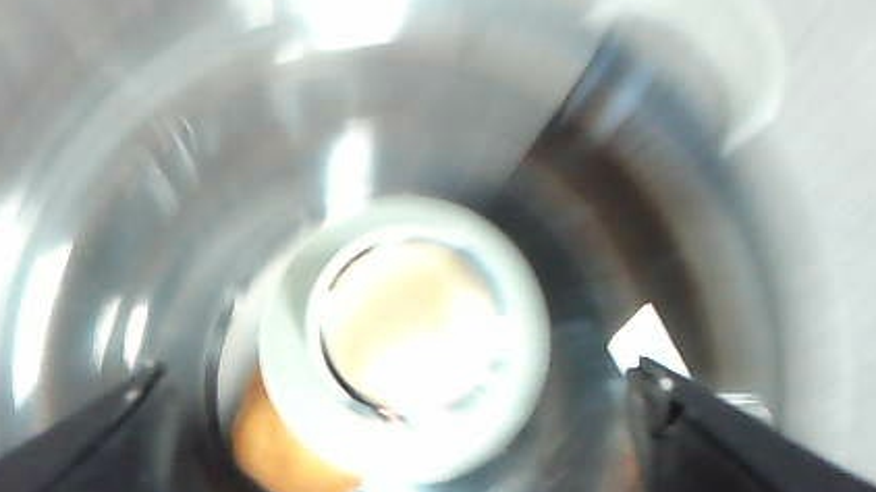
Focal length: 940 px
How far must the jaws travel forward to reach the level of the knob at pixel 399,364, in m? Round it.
0.08 m
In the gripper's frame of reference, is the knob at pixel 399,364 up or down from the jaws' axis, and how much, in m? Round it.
down by 0.04 m
